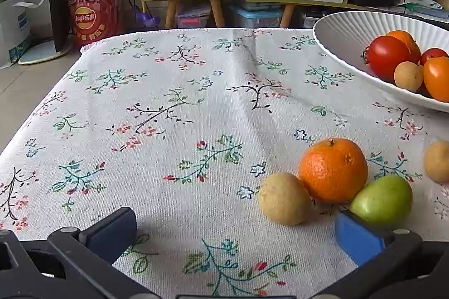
Prompt: In standard pixel coordinates, does the light green fruit @ <384, 202> have a smaller x-coordinate than the round tan-brown fruit @ <285, 202>?
Response: no

Prompt: Sorting the light green fruit @ <384, 202> and the round tan-brown fruit @ <285, 202> by pixel x in descending order, which comes first, the light green fruit @ <384, 202> or the round tan-brown fruit @ <285, 202>?
Response: the light green fruit

